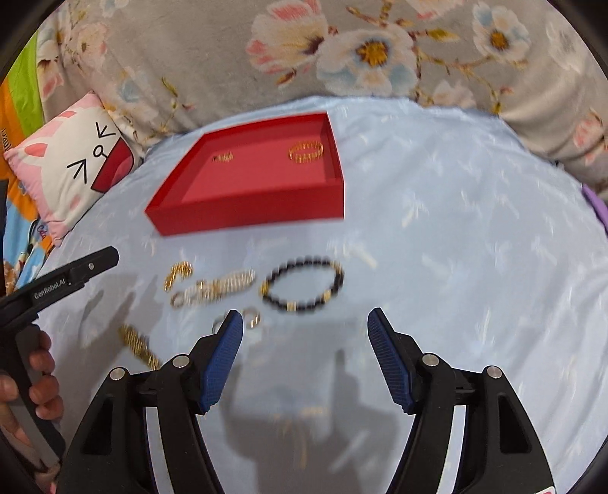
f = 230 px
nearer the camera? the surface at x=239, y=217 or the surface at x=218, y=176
the surface at x=239, y=217
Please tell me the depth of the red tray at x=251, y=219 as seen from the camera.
10.0 in
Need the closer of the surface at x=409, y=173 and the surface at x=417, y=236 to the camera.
the surface at x=417, y=236
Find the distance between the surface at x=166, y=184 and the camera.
11.1 in
